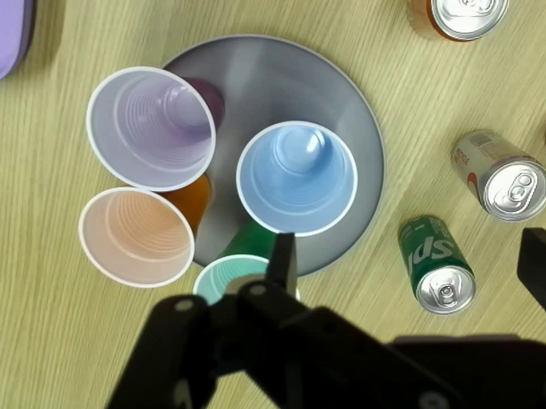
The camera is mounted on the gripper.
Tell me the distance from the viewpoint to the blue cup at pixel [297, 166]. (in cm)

43.7 cm

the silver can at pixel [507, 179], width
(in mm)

52 mm

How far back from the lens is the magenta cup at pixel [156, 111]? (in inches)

15.3 in

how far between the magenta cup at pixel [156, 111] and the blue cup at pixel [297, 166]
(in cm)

14.4 cm

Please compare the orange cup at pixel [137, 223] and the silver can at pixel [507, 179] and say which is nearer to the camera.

the silver can

